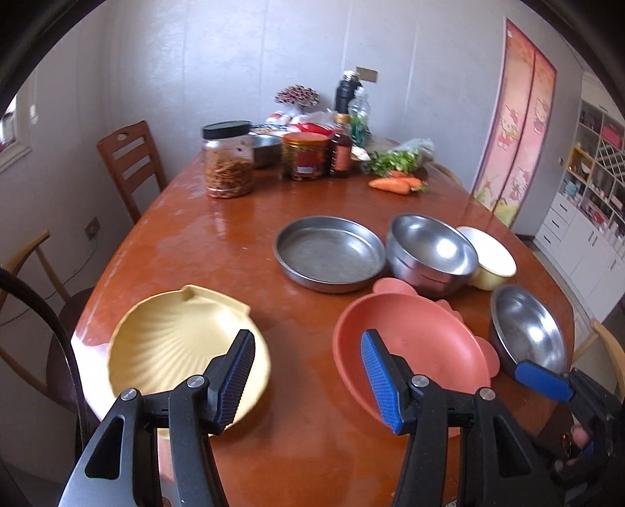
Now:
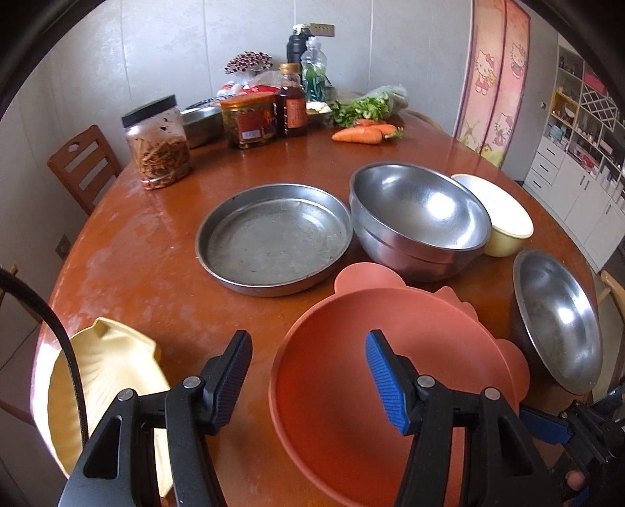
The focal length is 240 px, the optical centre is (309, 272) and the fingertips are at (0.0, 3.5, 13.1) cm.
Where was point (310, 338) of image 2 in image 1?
[356, 320]
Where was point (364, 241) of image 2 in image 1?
[393, 265]
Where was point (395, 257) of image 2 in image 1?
[413, 276]
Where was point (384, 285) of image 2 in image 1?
[404, 292]
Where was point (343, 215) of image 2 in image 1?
[378, 247]
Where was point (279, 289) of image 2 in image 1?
[336, 287]
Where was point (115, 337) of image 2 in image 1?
[200, 302]
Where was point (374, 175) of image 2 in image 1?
[405, 222]
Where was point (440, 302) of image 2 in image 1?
[439, 308]
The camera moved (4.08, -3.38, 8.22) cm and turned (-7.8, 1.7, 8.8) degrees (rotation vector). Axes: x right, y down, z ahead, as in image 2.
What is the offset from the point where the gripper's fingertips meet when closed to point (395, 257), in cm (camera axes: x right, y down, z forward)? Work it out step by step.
Same point in image 1: (413, 276)
Lens distortion: small
Without the rotation = (413, 276) rotated by (7.8, -1.7, -8.8) degrees = (403, 228)
Shift in y = 228 − 257 = -29 px
Pixels from centre = 228 − 272 = -44 px
Depth = (focal length × move down − pixels from centre × move ahead) ÷ shift = (240 × (-3.38) − (-44) × 8.22) ÷ (-29) = (-811.2 − (-361.68)) ÷ (-29) = -449.52 ÷ (-29) = 15.5 cm
Right of the camera ≈ 5.8 cm
Down from the camera ≈ -1.0 cm
From the fingertips = (right, down, depth) − fingertips = (5.8, -1.0, 15.5) − (0.0, 3.5, 13.1) = (5.8, -4.5, 2.4) cm
Would the fingertips close on that exact spot? no
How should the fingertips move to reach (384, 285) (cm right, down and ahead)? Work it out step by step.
Same point in image 1: (404, 292)
Lens distortion: small
Without the rotation = (404, 292) rotated by (7.8, -1.7, -8.8) degrees = (395, 245)
Shift in y = 245 − 285 = -40 px
Pixels from centre = 245 − 272 = -27 px
Depth = (focal length × move down − pixels from centre × move ahead) ÷ shift = (240 × (-3.38) − (-27) × 8.22) ÷ (-40) = (-811.2 − (-221.94)) ÷ (-40) = -589.26 ÷ (-40) = 14.7 cm
Right of the camera ≈ 4.8 cm
Down from the camera ≈ 0.8 cm
From the fingertips = (right, down, depth) − fingertips = (4.8, 0.8, 14.7) − (0.0, 3.5, 13.1) = (4.8, -2.7, 1.6) cm
Would the fingertips close on that exact spot? no
